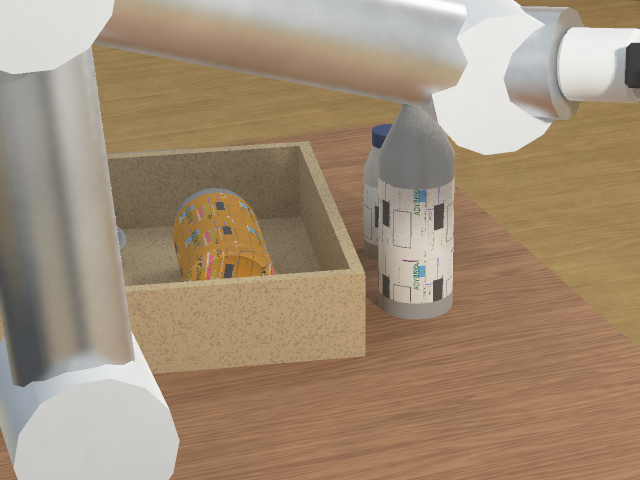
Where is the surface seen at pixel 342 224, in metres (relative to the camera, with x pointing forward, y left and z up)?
(1.719, -0.019, 0.013)

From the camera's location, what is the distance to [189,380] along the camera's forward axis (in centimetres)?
162.3

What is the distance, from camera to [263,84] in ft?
13.92

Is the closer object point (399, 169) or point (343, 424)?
point (343, 424)

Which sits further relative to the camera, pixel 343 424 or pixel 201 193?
pixel 201 193

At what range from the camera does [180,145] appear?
392.6cm

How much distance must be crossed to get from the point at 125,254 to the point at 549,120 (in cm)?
57.8

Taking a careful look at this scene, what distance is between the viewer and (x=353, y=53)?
1.27 m

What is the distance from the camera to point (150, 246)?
185.8cm

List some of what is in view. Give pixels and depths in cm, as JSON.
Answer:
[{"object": "bottle", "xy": [415, 217], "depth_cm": 168.2}]

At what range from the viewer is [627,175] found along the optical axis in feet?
12.33

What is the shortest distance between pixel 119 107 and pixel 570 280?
1185 mm

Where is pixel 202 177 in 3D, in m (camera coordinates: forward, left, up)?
(1.886, 0.110, 0.058)

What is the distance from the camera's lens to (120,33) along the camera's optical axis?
1155 mm

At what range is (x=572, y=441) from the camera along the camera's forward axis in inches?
60.11

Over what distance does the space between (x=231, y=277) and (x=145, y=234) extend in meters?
0.23

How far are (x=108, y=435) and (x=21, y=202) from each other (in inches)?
6.01

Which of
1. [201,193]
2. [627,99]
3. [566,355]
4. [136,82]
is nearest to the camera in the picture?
[627,99]
